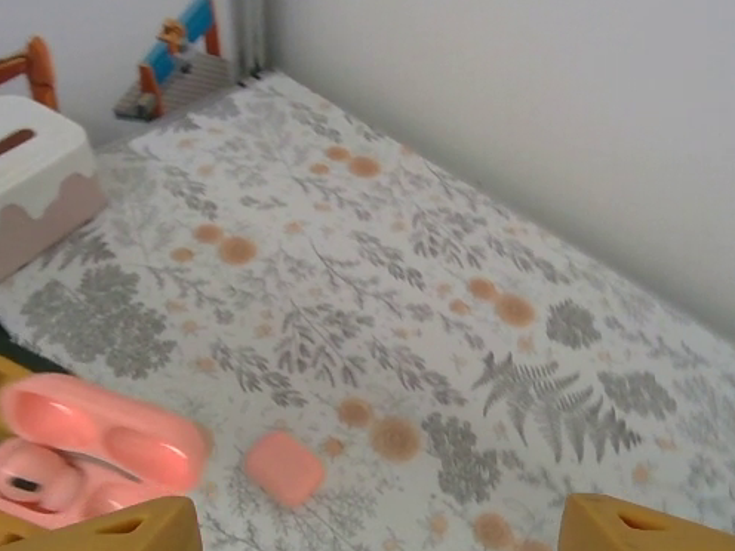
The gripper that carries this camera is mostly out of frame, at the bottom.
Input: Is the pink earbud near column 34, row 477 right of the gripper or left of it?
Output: Left, that's it.
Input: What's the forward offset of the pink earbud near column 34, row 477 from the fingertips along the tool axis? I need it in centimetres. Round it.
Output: 6 centimetres or so.
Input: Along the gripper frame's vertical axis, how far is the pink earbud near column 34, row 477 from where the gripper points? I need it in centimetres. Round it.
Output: The gripper should go 4 centimetres down.
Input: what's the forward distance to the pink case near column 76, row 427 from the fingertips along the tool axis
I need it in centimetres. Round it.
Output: About 7 centimetres.
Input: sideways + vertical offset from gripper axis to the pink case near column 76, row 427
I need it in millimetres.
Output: It's 86 millimetres to the left and 30 millimetres down in the gripper's frame.
